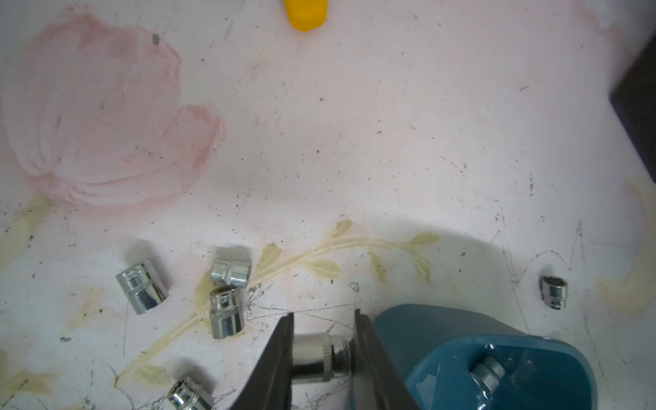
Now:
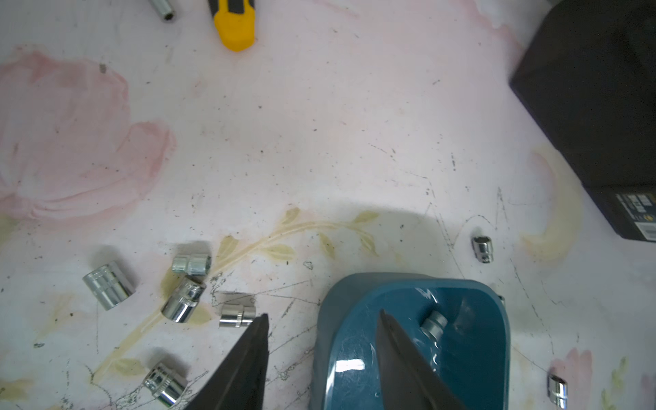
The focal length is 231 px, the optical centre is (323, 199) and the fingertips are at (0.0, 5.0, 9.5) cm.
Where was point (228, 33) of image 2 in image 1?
[297, 9]
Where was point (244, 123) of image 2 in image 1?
[302, 116]
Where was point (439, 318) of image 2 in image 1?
[495, 367]
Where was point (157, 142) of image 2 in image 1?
[206, 129]
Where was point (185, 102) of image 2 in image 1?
[240, 86]
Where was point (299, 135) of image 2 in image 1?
[360, 137]
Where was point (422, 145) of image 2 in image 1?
[498, 162]
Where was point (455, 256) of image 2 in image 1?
[518, 295]
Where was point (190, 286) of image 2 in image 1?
[228, 297]
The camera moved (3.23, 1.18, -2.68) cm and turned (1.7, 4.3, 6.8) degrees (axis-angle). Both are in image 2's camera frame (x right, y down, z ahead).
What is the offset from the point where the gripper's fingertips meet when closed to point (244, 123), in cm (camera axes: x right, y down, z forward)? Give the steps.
Match in image 1: (302, 116)
Lens distortion: small
With the camera's turn undone = (302, 116) rotated by (-1.7, -4.3, -6.8) degrees = (275, 127)
Parallax in x = 275 − 244 = 31 px
Pixels from centre = 275 − 323 = -48 px
Depth = (focal length × move right − pixels from centre × move ahead) ÷ parallax = (231 × 3.23 − (-48) × (-2.68)) ÷ 31 = (746.13 − 128.64) ÷ 31 = 617.49 ÷ 31 = 19.9 cm
Right of the camera ≈ -6.8 cm
Down from the camera ≈ -6.1 cm
From the fingertips = (right, down, depth) − fingertips = (-6.8, -6.1, 19.9) − (0.0, 5.0, 9.5) = (-6.8, -11.1, 10.4) cm
Would closing now pinch that exact spot? no
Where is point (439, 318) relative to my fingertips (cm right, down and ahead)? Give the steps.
Match in image 1: (495, 367)
Lens distortion: small
With the camera's turn undone = (495, 367) rotated by (-1.7, -4.3, -6.8) degrees = (491, 348)
Parallax in x = 491 − 439 = 52 px
Pixels from centre = 491 − 323 = 168 px
Depth = (focal length × move right − pixels from centre × move ahead) ÷ parallax = (231 × 3.23 − 168 × (-2.68)) ÷ 52 = (746.13 − (-450.24)) ÷ 52 = 1196.37 ÷ 52 = 23.0 cm
Right of the camera ≈ 11.5 cm
Down from the camera ≈ 11.2 cm
From the fingertips = (right, down, depth) − fingertips = (11.5, 11.2, 23.0) − (0.0, 5.0, 9.5) = (11.5, 6.2, 13.5) cm
Would closing now pinch that exact spot? no
